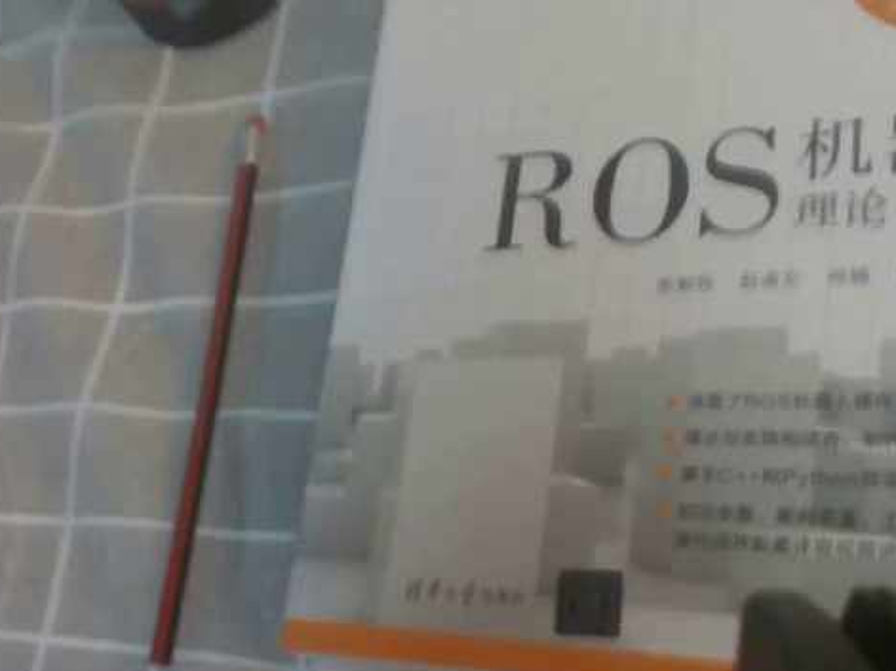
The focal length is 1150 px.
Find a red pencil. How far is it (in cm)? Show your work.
Position in the image: (210, 390)
Opposite edges: (160, 665), (259, 115)
Apparent size = √((259 - 160)² + (665 - 115)²) = 559 px
Physical size ≈ 19.0 cm
Distance from the camera = focal length · physical size / apparent size = 1150 · 19.0 / 559 = 39.1 cm
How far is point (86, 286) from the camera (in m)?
0.409
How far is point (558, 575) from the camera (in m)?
0.264
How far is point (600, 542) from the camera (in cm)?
26.2
